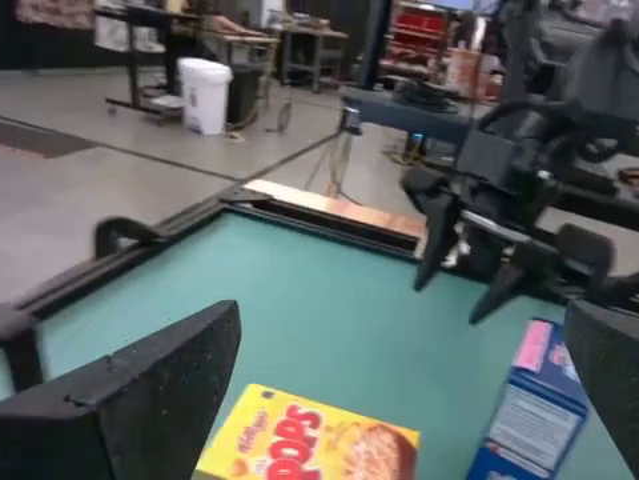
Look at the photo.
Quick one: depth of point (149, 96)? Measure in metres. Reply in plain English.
The estimated depth of point (149, 96) from the camera is 4.786 metres.
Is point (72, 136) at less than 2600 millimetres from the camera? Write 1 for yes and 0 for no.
0
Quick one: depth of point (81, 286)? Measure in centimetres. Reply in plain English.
The distance between the lens and point (81, 286) is 43.6 centimetres.
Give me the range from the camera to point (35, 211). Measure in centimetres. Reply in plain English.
The distance between the lens and point (35, 211) is 262.5 centimetres.
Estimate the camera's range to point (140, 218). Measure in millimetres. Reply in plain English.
From where the picture was taken, point (140, 218) is about 2715 millimetres away.
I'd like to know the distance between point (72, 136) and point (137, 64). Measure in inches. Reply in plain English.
The distance of point (72, 136) from point (137, 64) is about 52.4 inches.
